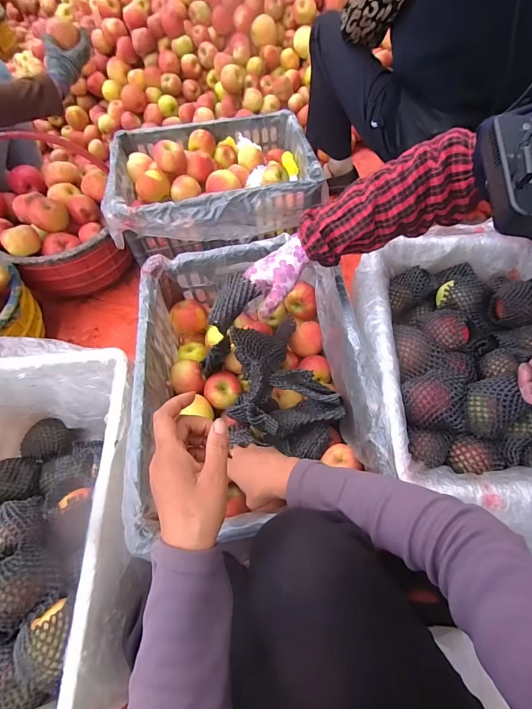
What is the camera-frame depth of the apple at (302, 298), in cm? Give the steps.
Edge pixels: (301, 280), (301, 321)
Real size parallel to the image plane ≈ 8.6 cm
Size in the image = 321 - 280 = 41 px
Focal length ≈ 350 px
Depth = focal length · real size / size in the image = 350 · 8.6 / 41 = 73.4 cm
